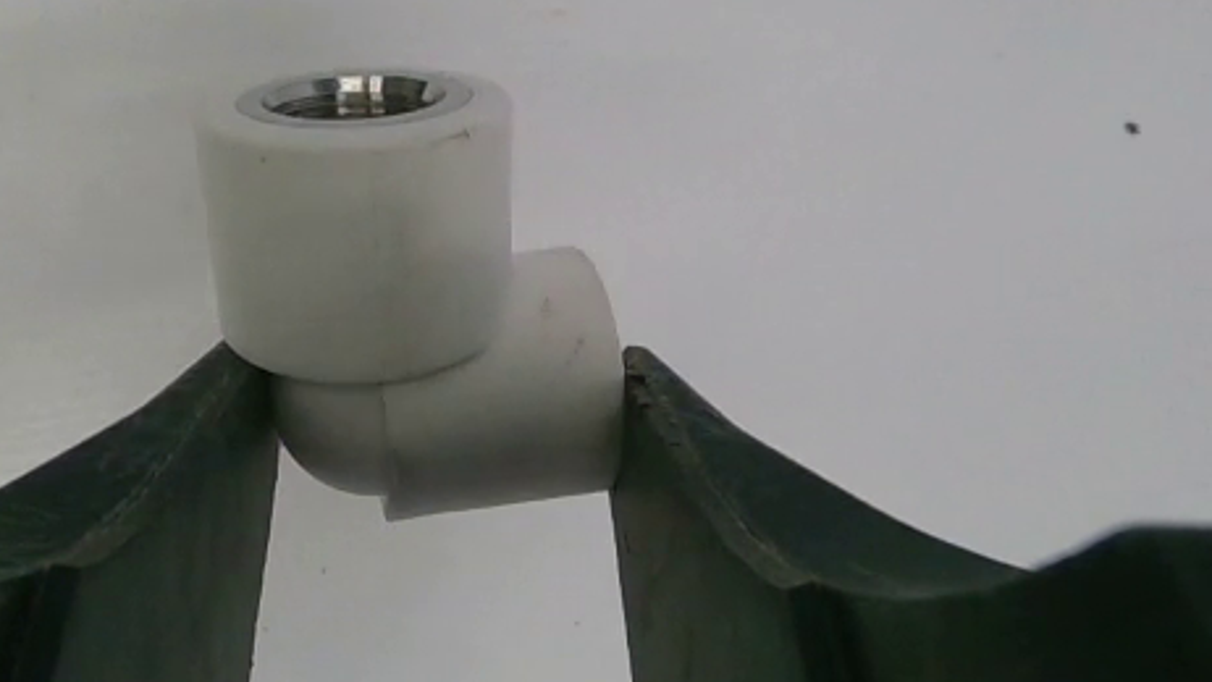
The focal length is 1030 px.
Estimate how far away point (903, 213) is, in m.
0.350
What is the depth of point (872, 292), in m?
0.347
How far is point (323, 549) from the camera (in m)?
0.271
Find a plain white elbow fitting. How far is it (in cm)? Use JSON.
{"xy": [520, 423], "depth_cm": 12.1}
